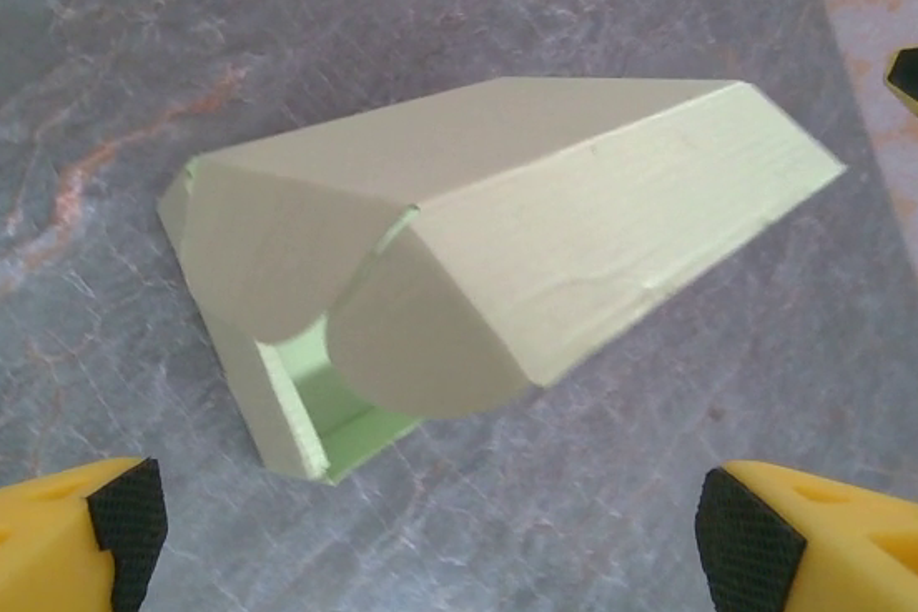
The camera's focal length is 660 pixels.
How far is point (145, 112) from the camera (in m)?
0.231
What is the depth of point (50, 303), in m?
0.203
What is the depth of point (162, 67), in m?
0.238
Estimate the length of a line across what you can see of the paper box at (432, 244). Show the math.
Real span ≈ 19.7 cm
Edges: (213, 341), (765, 99)
Apparent span = sqrt((765 - 213)^2 + (341 - 99)^2) = 603 px
